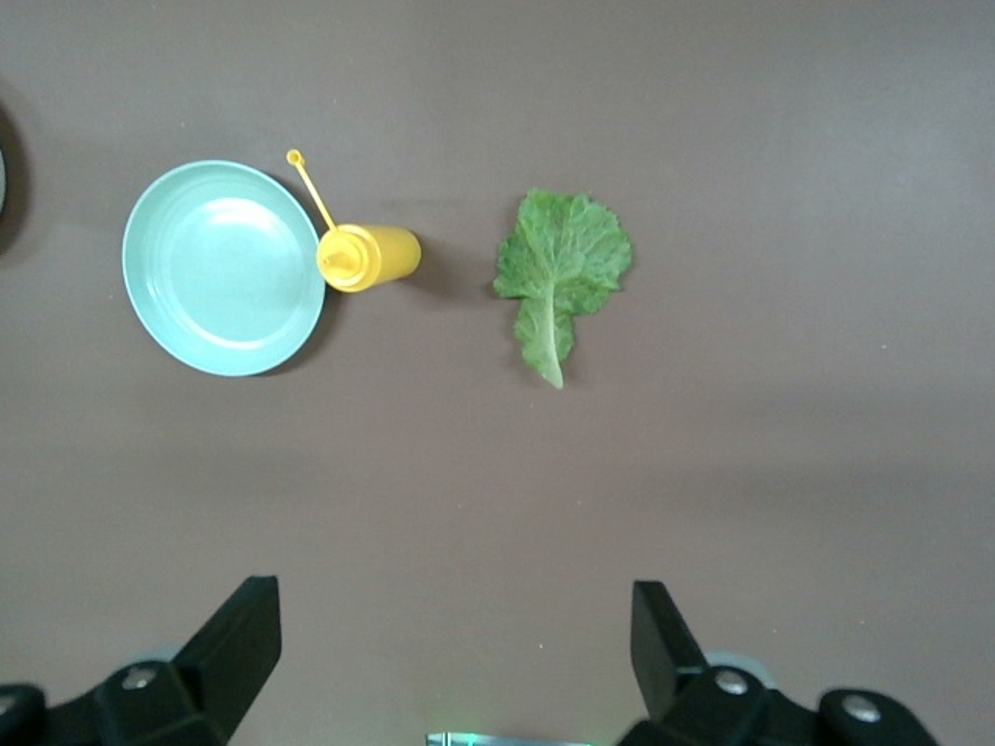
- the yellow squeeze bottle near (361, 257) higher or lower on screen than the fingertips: higher
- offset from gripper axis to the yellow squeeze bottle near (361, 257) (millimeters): left by 84, up by 112
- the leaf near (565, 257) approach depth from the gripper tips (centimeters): 39
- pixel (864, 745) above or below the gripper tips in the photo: below
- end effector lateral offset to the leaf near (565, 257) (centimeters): right by 7
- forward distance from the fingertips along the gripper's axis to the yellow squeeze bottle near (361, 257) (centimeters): 27
